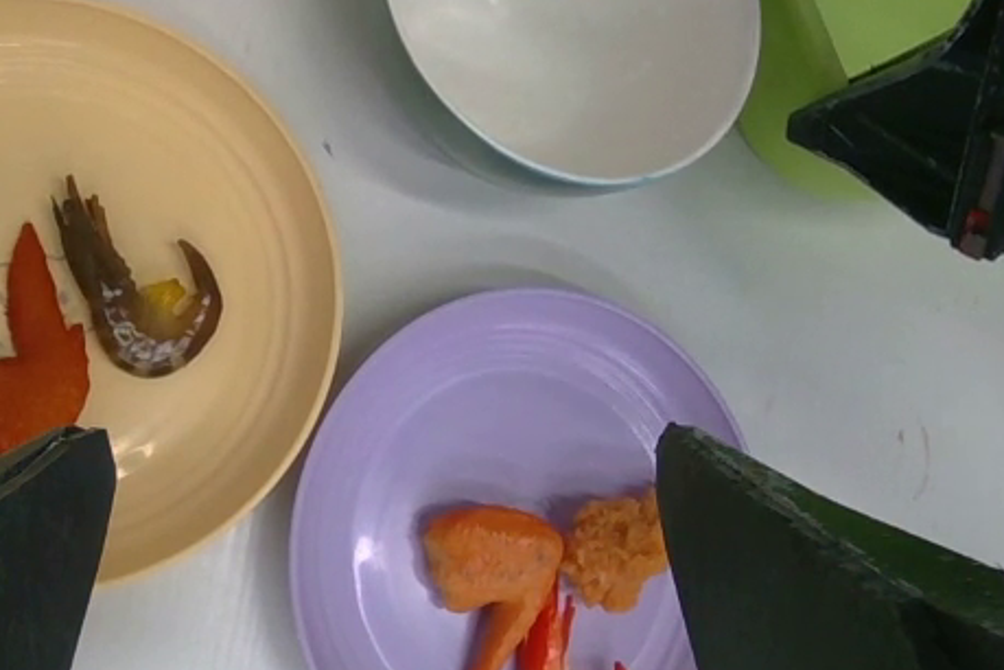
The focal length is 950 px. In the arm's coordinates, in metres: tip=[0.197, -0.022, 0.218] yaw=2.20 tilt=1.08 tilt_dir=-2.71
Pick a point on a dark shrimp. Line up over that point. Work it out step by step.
Dark shrimp: at (154, 338)
Going straight down, the gripper lands at: (197, 473)
Error right in the picture ≈ -0.017 m
Error up in the picture ≈ 0.047 m
Picture right, in the arm's axes = (cos(yaw), sin(yaw)) = (cos(2.20), sin(2.20)) = (-0.589, 0.808)
Picture up, in the arm's axes = (-sin(yaw), cos(yaw)) = (-0.808, -0.589)
Move = error right × picture right + error up × picture up = -0.017 × (-0.589, 0.808) + 0.047 × (-0.808, -0.589) = (-0.028, -0.041) m
Goal = tip + move = (0.197, -0.022) + (-0.028, -0.041) = (0.169, -0.063) m
Distance to move = √((-0.028)² + (-0.041)²) = 0.050 m
Lined up before moving (within 0.02 m)? 0.050 ≥ 0.02, so no
